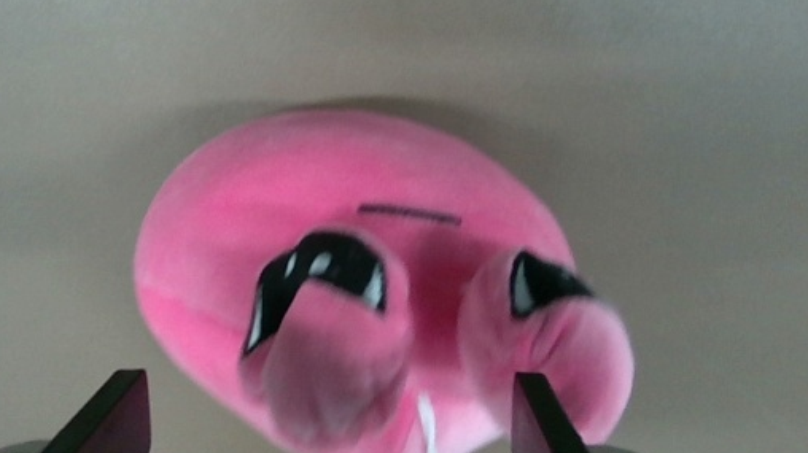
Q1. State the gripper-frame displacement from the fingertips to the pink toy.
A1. Approximately 4 mm to the right, 28 mm up and 35 mm forward.

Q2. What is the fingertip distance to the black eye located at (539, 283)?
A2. About 73 mm straight-line.

